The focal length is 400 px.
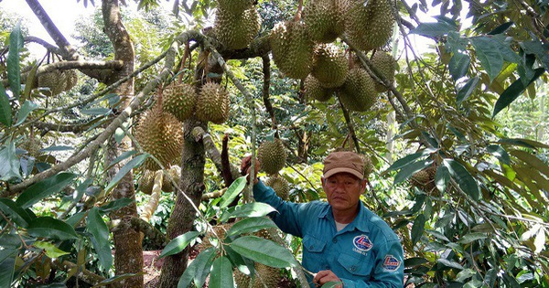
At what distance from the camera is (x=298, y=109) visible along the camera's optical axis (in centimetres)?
212

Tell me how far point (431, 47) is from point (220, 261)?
261cm

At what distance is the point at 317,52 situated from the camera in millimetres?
1493

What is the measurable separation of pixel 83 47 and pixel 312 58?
18.4 metres

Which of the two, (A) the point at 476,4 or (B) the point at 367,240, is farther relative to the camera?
(B) the point at 367,240

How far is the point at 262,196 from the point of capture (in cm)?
155

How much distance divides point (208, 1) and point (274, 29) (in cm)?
108

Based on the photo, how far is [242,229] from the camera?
0.64 meters

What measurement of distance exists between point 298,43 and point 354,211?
0.66 meters

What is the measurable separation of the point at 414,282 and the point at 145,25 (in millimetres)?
5424

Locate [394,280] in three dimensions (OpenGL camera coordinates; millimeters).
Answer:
(382, -433, -1271)

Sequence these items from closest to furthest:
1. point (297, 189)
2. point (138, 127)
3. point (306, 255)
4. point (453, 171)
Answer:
point (453, 171), point (138, 127), point (306, 255), point (297, 189)

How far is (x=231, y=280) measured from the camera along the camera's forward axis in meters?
0.56

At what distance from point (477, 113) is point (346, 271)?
4.02 ft

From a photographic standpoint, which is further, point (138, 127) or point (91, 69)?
point (91, 69)

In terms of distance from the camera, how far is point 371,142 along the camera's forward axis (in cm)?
216

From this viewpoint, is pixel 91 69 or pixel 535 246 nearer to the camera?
pixel 535 246

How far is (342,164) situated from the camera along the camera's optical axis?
146 cm

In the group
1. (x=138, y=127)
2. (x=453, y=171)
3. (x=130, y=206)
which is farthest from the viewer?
(x=130, y=206)

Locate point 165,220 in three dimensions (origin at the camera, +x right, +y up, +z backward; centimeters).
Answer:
(-144, -101, -526)

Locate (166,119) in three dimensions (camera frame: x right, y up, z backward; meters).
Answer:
(-0.32, 0.07, -1.18)

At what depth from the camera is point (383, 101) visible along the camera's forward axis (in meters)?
2.43

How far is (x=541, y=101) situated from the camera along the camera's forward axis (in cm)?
1164
